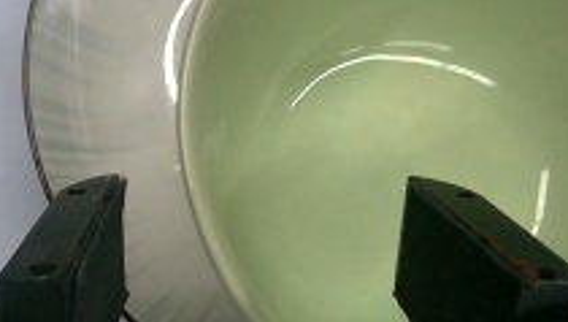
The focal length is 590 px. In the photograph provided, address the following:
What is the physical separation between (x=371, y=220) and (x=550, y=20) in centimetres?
7.0

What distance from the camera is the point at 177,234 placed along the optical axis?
0.515 feet

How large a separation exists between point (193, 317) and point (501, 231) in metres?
0.09

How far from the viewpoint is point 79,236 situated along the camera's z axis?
0.07 meters

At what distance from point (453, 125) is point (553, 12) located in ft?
0.13

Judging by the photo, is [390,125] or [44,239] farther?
[390,125]

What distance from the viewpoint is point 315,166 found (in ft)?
0.56

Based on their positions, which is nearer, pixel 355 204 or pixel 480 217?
pixel 480 217

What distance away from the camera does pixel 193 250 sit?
0.515ft

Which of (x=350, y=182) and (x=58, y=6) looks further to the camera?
(x=350, y=182)

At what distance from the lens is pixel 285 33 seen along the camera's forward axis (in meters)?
0.15

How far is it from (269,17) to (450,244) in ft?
0.25

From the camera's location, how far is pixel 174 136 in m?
0.17

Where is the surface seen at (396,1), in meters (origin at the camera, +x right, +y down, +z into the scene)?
(0.030, -0.043, 0.168)

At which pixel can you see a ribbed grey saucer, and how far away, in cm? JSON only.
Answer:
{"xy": [98, 71], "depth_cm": 15.7}

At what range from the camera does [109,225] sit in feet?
0.28

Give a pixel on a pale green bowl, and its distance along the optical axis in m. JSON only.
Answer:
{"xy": [458, 82], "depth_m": 0.186}

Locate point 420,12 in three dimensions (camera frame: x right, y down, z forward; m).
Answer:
(0.037, -0.041, 0.172)

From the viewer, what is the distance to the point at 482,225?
0.280ft
